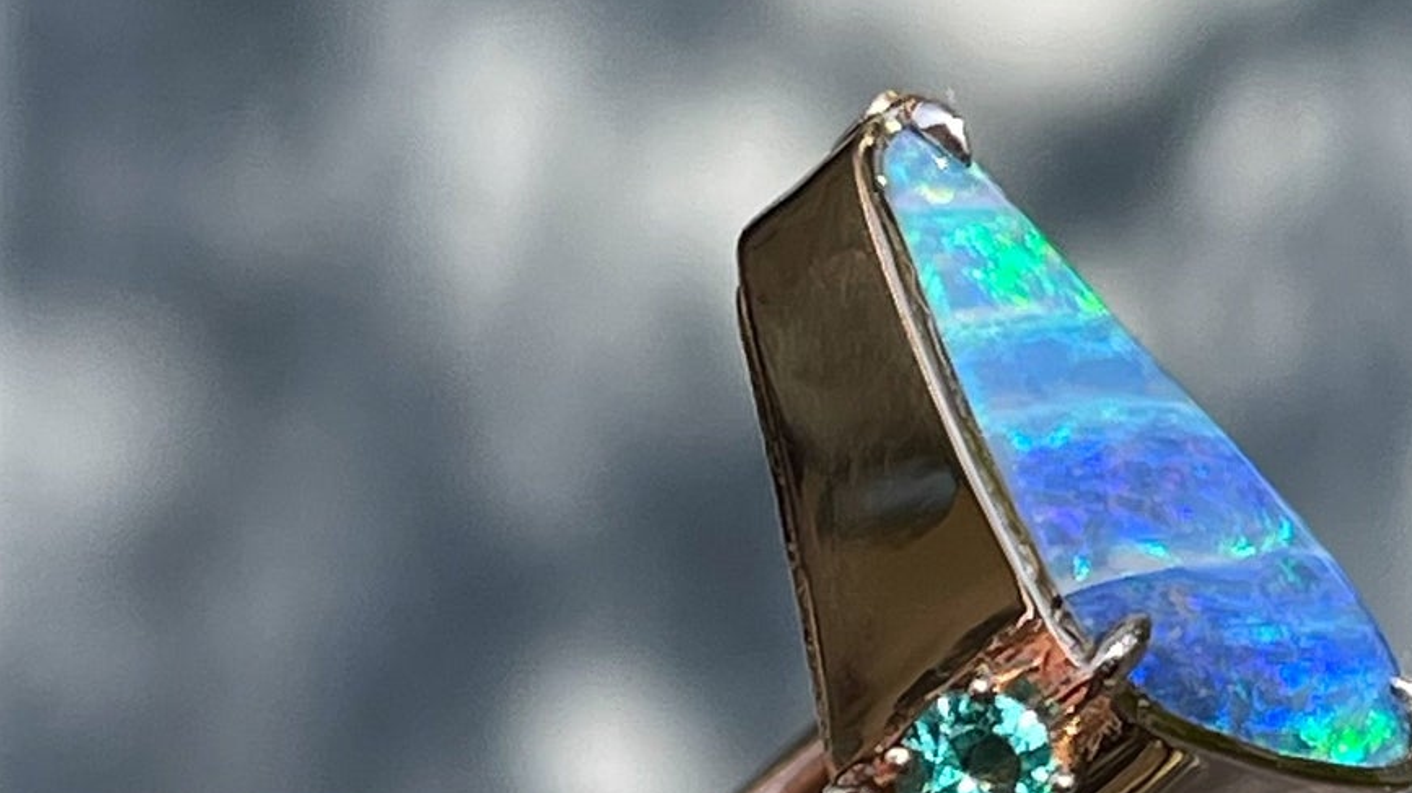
1. Guess how far the green gemstone at 979,771 is from the lens. In mm, please. Number only.
79
2. What distance is the boulder opal stone at 1142,486 from the camera at (mm)? Number only.
81
3. What's the depth to the spot at pixel 1142,717 (mm)? Number only.
77
4. depth from camera for the spot at pixel 885,530
In mm, please. Number only.
80
5. Tell me the distance from the camera to the spot at pixel 1316,692. In mm, please. Number only.
80
6. Estimate how far from the lens the spot at pixel 774,354 is. In mm, please. Number only.
84
